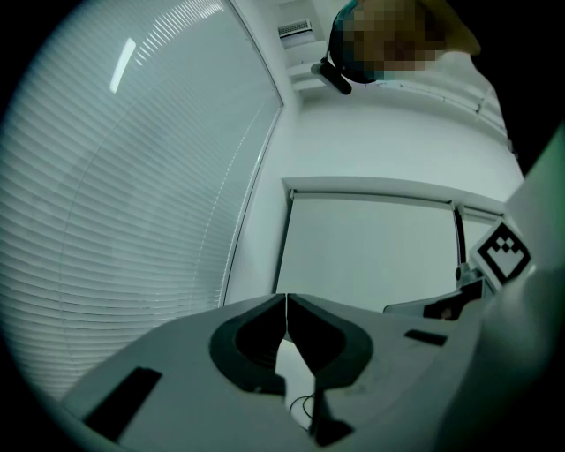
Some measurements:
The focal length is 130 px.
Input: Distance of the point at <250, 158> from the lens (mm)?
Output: about 609 millimeters
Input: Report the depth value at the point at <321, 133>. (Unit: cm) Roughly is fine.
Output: about 89 centimeters
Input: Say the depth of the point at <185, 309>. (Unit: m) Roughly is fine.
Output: about 0.35 meters
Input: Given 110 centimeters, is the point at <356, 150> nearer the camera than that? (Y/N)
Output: Y
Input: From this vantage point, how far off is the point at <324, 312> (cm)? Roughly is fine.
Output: about 7 centimeters
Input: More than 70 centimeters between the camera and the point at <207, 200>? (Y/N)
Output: N
